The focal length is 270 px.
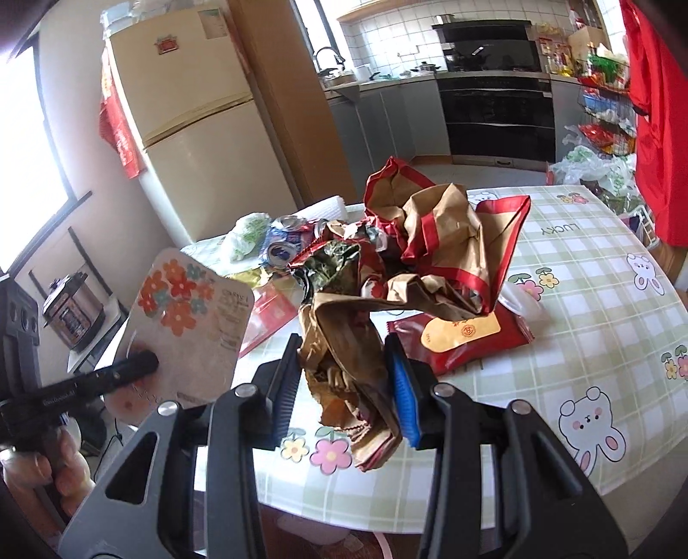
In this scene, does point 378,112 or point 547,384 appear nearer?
point 547,384

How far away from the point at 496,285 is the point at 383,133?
1.842 metres

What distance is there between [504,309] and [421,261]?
0.185 meters

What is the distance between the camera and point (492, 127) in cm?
155.9

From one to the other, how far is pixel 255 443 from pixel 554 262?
1.360 feet

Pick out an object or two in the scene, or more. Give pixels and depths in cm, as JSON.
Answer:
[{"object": "kitchen counter", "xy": [387, 86], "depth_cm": 156.0}, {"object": "fridge", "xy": [193, 128], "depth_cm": 67.6}]

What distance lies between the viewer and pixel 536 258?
317 millimetres

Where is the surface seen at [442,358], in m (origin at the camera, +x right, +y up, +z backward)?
(0.099, -0.083, -0.243)

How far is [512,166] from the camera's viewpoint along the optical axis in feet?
5.444

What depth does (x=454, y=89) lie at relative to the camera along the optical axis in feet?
4.925

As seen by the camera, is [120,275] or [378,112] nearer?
[120,275]

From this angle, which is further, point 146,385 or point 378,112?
point 378,112

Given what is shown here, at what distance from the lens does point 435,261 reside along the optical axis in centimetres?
11.9

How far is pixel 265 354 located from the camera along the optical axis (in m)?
0.336

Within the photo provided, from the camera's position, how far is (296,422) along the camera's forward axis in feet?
0.813

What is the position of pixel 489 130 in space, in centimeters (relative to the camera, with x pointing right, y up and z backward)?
(111.8, 112.2, -158.4)

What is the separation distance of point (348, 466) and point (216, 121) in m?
0.998

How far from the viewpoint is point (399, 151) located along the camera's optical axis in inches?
73.34
